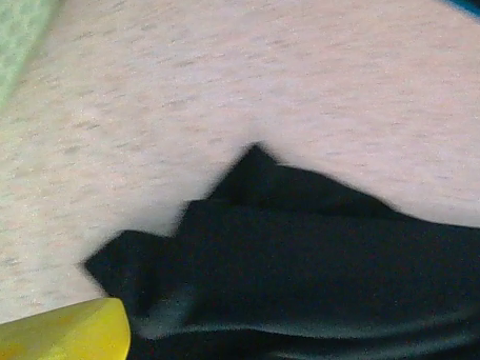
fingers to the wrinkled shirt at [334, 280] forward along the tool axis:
16.6 cm
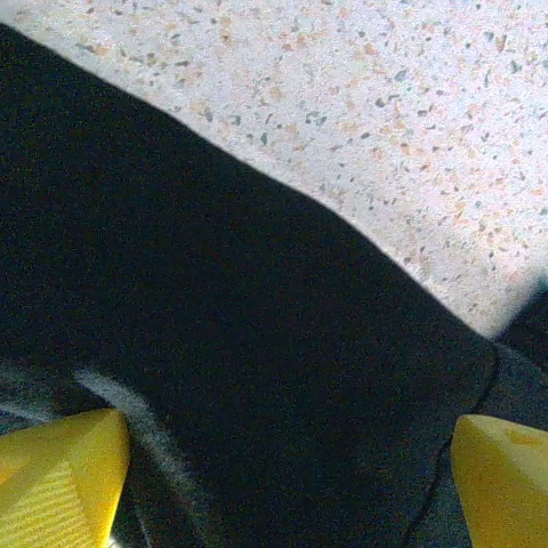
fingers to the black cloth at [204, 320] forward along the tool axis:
4.0 cm
